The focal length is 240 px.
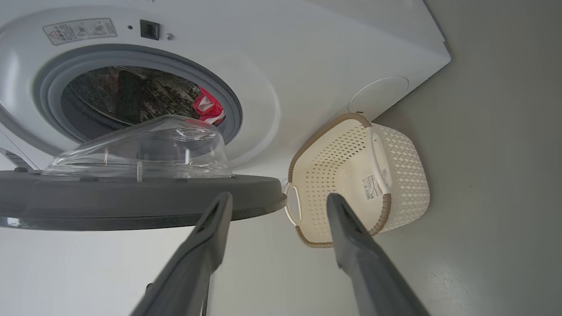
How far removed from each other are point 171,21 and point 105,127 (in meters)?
0.339

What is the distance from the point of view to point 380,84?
412mm

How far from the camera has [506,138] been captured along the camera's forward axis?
338 mm

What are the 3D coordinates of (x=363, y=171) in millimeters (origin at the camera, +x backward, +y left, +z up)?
(-573, -194, -33)

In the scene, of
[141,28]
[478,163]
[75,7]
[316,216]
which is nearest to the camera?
[75,7]

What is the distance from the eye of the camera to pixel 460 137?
394mm

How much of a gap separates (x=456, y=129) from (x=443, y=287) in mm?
264

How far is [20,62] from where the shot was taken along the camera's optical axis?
0.279 metres

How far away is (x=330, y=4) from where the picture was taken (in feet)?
0.925

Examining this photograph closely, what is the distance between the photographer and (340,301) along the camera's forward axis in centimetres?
59.1

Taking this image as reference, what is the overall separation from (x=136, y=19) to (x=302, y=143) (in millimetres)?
401

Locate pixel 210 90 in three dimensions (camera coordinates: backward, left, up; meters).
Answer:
(-0.381, 0.114, 0.108)

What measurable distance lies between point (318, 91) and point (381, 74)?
0.101 m

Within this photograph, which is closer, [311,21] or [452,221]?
[311,21]

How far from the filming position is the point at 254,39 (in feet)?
0.954

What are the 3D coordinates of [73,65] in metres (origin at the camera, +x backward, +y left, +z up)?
(-0.302, 0.279, 0.125)

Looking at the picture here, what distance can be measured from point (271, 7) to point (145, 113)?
0.458 meters

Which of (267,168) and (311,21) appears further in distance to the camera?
(267,168)

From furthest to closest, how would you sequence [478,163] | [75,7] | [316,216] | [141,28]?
[316,216], [478,163], [141,28], [75,7]

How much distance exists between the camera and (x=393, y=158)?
0.383 m

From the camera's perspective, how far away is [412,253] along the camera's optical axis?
457 mm

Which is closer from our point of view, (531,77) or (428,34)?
(531,77)

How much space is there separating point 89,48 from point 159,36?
0.300 ft
